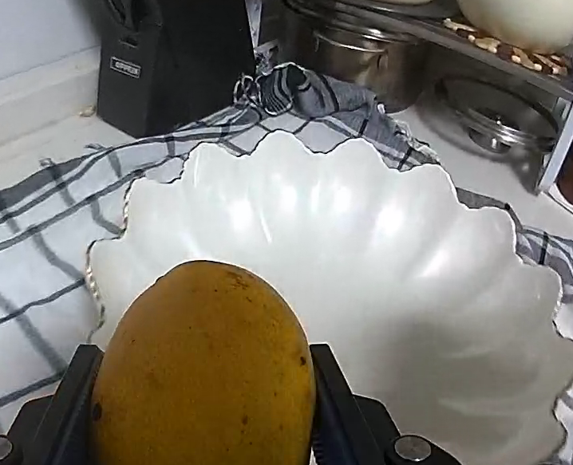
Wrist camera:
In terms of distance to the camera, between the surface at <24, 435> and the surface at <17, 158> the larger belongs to the surface at <17, 158>.
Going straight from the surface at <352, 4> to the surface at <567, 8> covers 24 cm.
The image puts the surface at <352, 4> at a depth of 50 cm.
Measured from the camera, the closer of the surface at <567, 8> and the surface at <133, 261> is the surface at <133, 261>.
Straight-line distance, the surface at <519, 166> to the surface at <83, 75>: 51 cm.
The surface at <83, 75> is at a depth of 47 cm.
